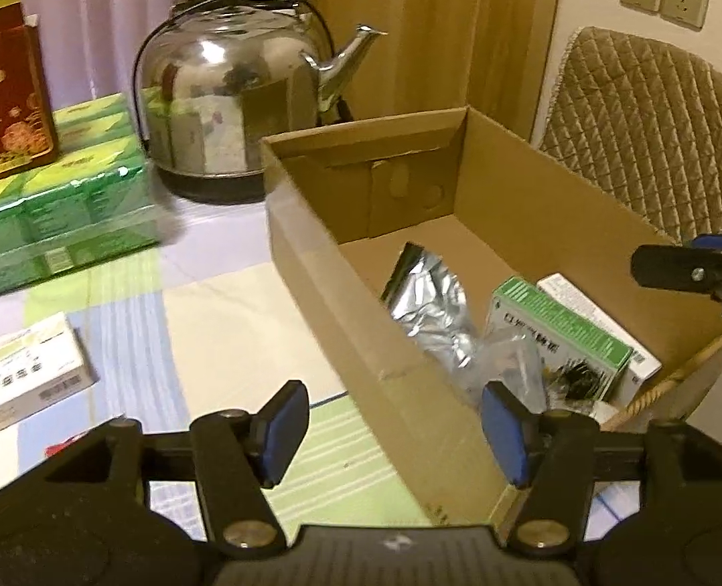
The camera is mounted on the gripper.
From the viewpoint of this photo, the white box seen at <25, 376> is 319 mm away.
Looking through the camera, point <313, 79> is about 525 mm away.
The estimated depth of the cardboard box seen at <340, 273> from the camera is 284 mm.
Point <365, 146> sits 431 mm from the camera.
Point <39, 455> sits 296 mm from the camera.
